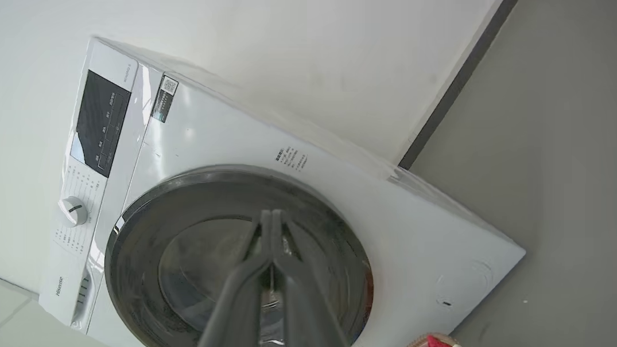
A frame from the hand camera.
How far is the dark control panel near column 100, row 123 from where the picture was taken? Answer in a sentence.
From where the picture was taken, the dark control panel near column 100, row 123 is about 0.457 metres away.

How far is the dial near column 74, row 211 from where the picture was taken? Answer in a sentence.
From where the picture was taken, the dial near column 74, row 211 is about 0.506 metres away.

